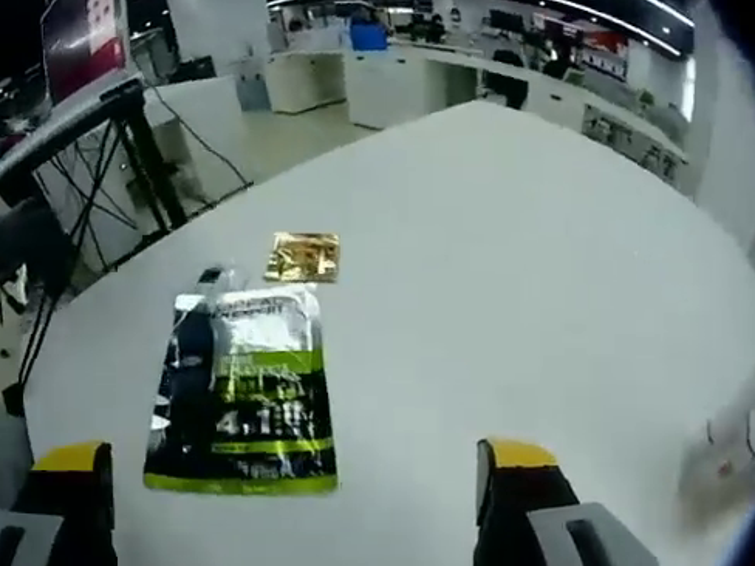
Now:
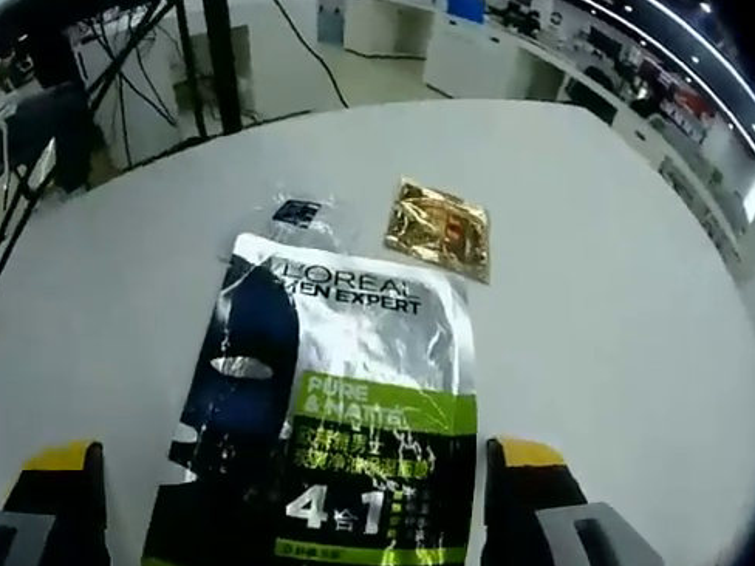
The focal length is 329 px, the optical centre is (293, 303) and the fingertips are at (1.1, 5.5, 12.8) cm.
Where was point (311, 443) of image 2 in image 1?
[225, 390]
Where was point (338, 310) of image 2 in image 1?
[234, 321]
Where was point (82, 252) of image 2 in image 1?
[90, 329]
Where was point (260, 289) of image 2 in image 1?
[192, 322]
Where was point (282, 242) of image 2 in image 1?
[202, 294]
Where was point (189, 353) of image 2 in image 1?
[159, 364]
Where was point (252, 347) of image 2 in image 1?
[191, 349]
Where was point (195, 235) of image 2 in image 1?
[155, 304]
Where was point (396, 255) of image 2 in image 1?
[271, 283]
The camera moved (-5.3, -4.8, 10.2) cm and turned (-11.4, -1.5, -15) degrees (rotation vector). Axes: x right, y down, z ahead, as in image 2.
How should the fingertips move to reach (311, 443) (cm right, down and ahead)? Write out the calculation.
In image 1: (225, 390)
Lens distortion: small
With the camera's turn undone = (225, 390) rotated by (11.4, 1.5, 15) degrees = (224, 304)
Disparity in y = 304 - 443 = -139 px
Pixels from centre = 304 - 303 = 1 px
Depth = (focal length * move down - pixels from centre * move ahead) / disparity = (329 * (-4.8) - 1 * 10.2) / (-139) = (-1579.2 - 10.2) / (-139) = -1589.4 / (-139) = 11.4 cm
Right of the camera ~ 0.7 cm
Down from the camera ~ 5.2 cm
From the fingertips = (right, down, depth) - fingertips = (0.7, 5.2, 11.4) - (1.1, 5.5, 12.8) = (-0.4, -0.3, -1.4) cm
Between the fingers? yes
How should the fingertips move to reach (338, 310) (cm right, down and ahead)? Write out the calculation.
In image 1: (234, 321)
Lens distortion: small
With the camera's turn undone = (234, 321) rotated by (11.4, 1.5, 15) degrees = (248, 241)
Disparity in x = 248 - 338 = -90 px
Pixels from centre = 248 - 293 = -45 px
Depth = (focal length * move right - pixels from centre * move ahead) / disparity = (329 * (-5.3) - (-45) * 10.2) / (-90) = (-1743.7 - (-459)) / (-90) = -1284.7 / (-90) = 14.3 cm
Right of the camera = (x - centre x) * depth / focal length = (338 - 293) * 14.3 / 329 = 2.0 cm
Down from the camera = (y - centre y) * depth / focal length = (310 - 303) * 14.3 / 329 = 0.3 cm
From the fingertips = (right, down, depth) - fingertips = (2.0, 0.3, 14.3) - (1.1, 5.5, 12.8) = (0.9, -5.2, 1.5) cm
Between the fingers? no
